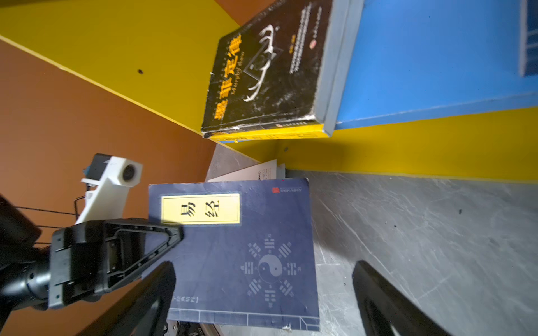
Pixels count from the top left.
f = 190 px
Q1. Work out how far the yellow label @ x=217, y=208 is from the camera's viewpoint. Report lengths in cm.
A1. About 21.0 centimetres

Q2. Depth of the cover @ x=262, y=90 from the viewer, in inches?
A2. About 7.8 inches

